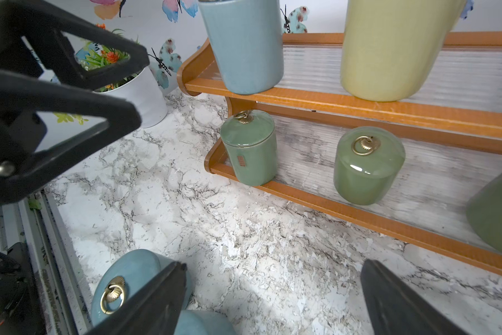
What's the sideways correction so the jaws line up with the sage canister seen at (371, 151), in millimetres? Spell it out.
right one hundred twelve millimetres
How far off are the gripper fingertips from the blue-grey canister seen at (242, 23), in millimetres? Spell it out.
one hundred seventy-nine millimetres
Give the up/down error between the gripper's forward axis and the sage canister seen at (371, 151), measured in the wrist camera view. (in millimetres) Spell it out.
up eight millimetres
